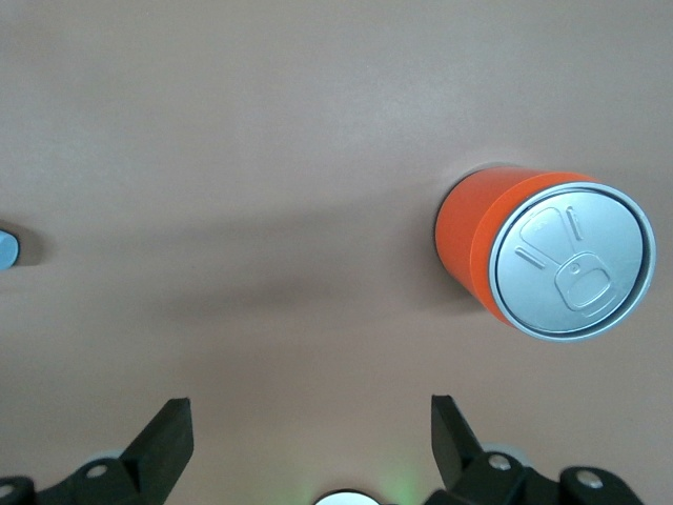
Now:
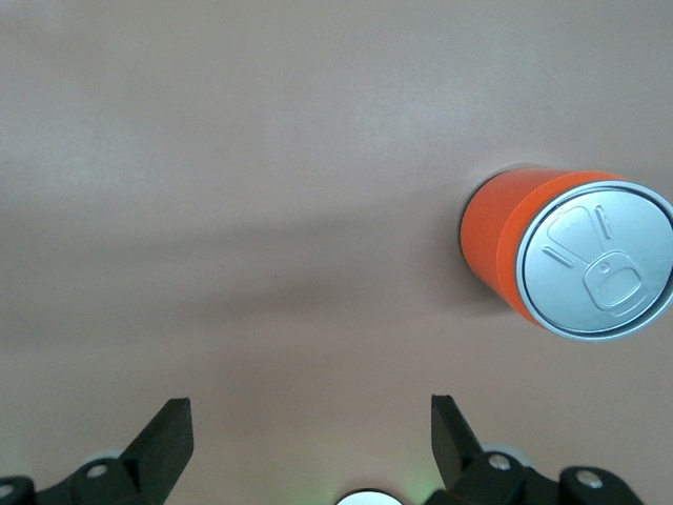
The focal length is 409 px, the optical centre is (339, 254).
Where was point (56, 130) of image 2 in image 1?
[11, 125]
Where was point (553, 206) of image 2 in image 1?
[525, 207]
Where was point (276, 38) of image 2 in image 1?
[245, 31]
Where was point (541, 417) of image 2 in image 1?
[515, 413]
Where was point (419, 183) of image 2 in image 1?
[393, 182]
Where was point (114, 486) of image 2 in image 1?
on the gripper
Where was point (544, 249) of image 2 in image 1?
[516, 251]
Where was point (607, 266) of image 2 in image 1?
[578, 267]
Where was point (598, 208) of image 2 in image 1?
[569, 209]
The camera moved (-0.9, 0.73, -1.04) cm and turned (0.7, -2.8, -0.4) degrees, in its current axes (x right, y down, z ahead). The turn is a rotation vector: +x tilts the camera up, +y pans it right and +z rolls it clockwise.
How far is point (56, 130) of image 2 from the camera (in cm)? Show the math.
Match in image 1: (11, 125)
Lens distortion: small
Corrected for the turn = (11, 125) rotated by (-0.7, 2.8, 0.4) degrees = (45, 133)
Parallax in x = 45 − 56 = -11 px
Pixels from centre = 45 − 339 = -294 px
Depth = (focal length × move right − pixels from centre × move ahead) / parallax = (409 × (-0.9) − (-294) × (-1.04)) / (-11) = (-368.1 − 305.76) / (-11) = -673.86 / (-11) = 61.3 cm
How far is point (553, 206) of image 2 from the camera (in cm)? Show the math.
Match in image 1: (525, 207)
Lens distortion: small
Corrected for the turn = (525, 207) rotated by (-0.7, 2.8, 0.4) degrees = (550, 212)
Parallax in y = 212 − 206 = 6 px, too small to triangulate
Depth by eye ≈ 38.9 cm
